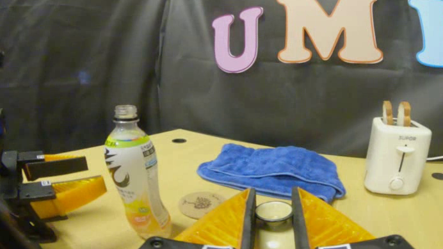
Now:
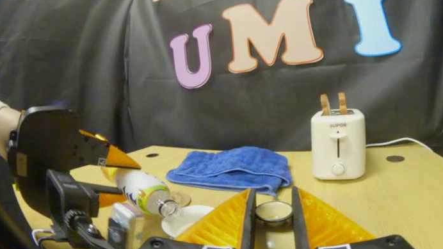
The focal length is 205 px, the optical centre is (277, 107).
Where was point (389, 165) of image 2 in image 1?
[435, 182]
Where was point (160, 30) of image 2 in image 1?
[203, 8]
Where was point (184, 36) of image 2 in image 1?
[230, 17]
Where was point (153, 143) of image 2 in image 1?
[179, 126]
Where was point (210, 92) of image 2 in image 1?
[252, 79]
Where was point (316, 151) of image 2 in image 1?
[375, 162]
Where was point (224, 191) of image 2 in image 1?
[268, 197]
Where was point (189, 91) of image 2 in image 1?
[227, 76]
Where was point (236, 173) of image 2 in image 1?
[285, 178]
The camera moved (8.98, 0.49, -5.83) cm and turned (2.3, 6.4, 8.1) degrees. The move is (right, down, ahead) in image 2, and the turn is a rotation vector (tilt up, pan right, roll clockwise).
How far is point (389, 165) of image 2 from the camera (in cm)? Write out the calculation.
Same point in image 1: (435, 182)
Lens distortion: too large to triangulate
Depth ≈ 46.5 cm
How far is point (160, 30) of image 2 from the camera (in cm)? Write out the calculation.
Same point in image 1: (203, 8)
Lens distortion: too large to triangulate
Depth ≈ 93.4 cm
